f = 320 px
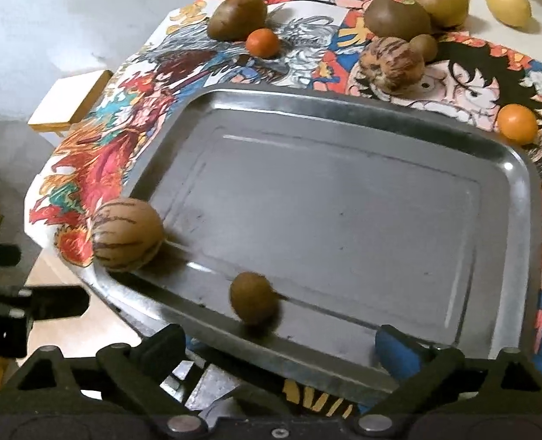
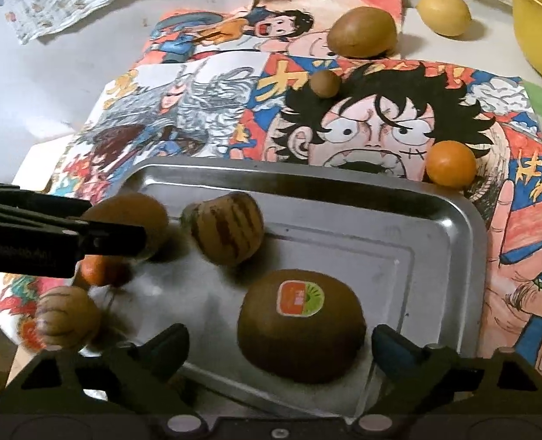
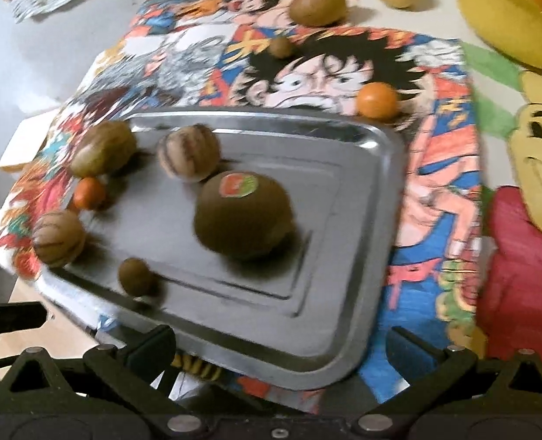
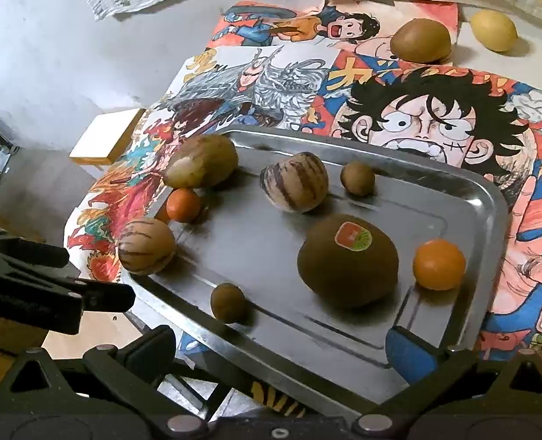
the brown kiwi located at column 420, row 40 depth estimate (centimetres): 29.2
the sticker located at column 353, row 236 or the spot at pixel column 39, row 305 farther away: sticker located at column 353, row 236
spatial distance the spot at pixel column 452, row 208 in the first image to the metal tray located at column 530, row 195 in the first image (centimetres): 6.1
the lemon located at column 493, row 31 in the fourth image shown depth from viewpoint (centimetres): 27.2
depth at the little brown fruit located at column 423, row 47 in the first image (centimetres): 24.3
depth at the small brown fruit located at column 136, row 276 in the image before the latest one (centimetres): 21.6
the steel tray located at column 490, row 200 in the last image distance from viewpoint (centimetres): 20.4
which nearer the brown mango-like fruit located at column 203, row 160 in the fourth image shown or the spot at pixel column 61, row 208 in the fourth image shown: brown mango-like fruit located at column 203, row 160 in the fourth image shown
